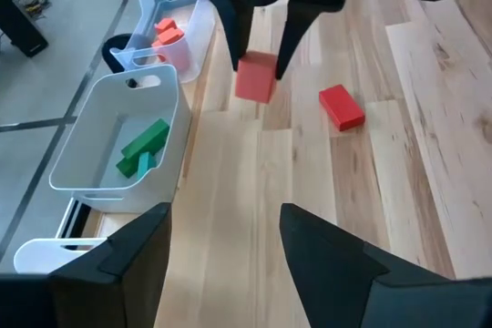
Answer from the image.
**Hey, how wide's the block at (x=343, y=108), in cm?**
3.6 cm, roughly.

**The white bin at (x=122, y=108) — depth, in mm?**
Around 482 mm.

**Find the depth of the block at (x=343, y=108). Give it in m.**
That's 0.356 m.

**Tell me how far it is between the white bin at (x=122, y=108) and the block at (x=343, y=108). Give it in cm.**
I'd say 32.8 cm.

